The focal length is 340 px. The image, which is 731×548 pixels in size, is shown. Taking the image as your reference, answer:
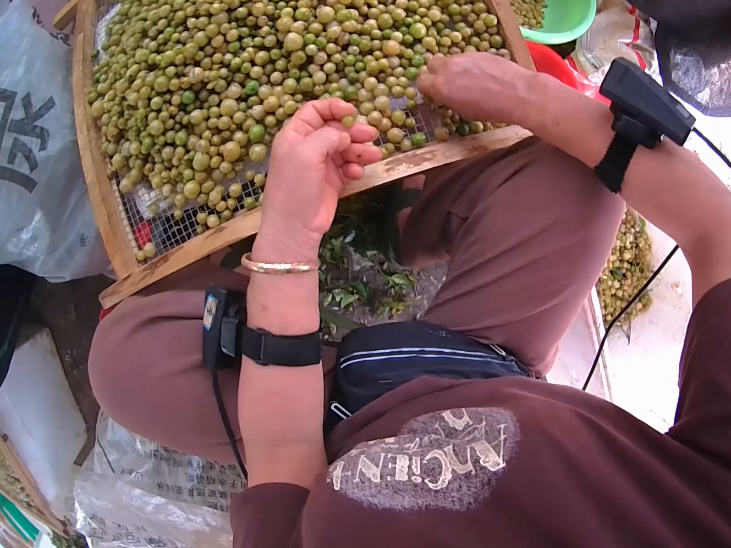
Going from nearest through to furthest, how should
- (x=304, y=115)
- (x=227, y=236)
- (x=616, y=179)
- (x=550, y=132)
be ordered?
1. (x=616, y=179)
2. (x=550, y=132)
3. (x=304, y=115)
4. (x=227, y=236)

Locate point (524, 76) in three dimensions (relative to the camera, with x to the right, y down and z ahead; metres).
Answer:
(0.123, -0.165, 0.221)

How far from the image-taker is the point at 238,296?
262mm

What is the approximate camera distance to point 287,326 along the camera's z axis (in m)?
0.248

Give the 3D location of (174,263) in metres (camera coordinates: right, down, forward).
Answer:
(-0.213, -0.011, 0.330)

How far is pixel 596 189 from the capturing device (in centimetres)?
23.0

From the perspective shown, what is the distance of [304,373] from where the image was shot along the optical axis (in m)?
0.269

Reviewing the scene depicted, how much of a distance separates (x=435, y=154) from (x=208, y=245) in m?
0.246

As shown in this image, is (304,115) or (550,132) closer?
(550,132)

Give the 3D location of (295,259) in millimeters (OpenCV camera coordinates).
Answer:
(-52, -11, 247)

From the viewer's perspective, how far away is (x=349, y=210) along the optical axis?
609mm

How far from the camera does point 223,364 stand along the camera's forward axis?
257mm

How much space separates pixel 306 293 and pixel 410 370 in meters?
0.118

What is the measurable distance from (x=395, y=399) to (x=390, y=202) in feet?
1.266

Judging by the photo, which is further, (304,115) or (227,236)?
(227,236)

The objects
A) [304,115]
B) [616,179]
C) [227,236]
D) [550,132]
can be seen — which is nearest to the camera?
[616,179]

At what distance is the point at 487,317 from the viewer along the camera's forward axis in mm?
330

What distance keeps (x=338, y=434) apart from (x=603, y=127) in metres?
0.346

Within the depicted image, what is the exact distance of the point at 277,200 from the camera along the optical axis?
22.8 cm

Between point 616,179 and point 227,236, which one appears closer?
point 616,179

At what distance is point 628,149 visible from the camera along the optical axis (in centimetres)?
17.1

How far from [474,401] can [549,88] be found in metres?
0.258

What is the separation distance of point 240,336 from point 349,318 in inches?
16.85
